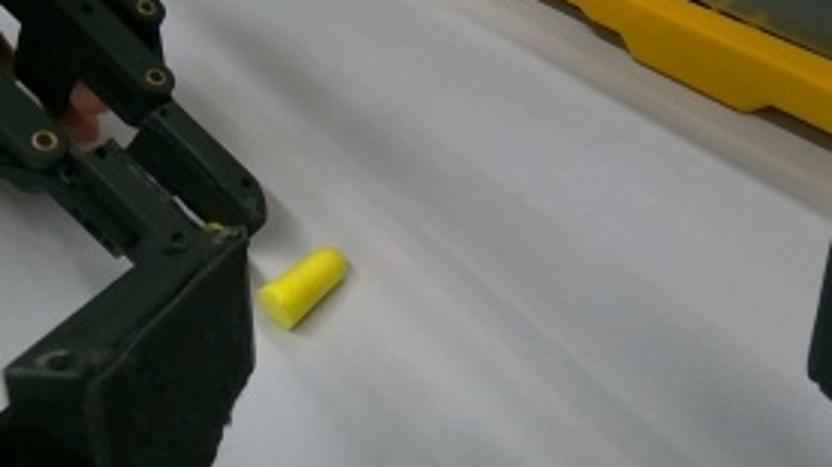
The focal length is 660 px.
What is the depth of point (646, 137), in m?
0.23
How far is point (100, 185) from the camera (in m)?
0.16
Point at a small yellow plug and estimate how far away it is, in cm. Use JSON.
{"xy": [290, 293], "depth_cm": 16.6}
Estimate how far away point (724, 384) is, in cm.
15.8
